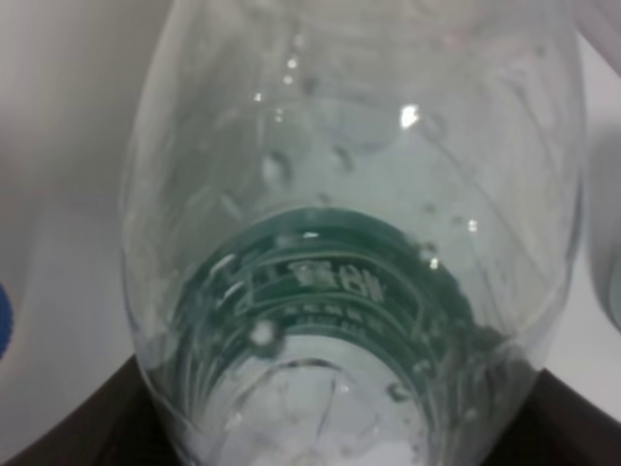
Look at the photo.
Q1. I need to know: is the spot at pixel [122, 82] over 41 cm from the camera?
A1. no

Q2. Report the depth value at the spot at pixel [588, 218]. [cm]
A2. about 32.7 cm

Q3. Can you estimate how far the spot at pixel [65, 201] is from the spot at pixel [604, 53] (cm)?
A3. about 32.7 cm

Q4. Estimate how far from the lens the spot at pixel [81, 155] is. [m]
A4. about 0.268 m

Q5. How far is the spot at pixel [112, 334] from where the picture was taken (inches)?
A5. about 9.9 in

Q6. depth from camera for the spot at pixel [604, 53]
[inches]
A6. about 14.5 in

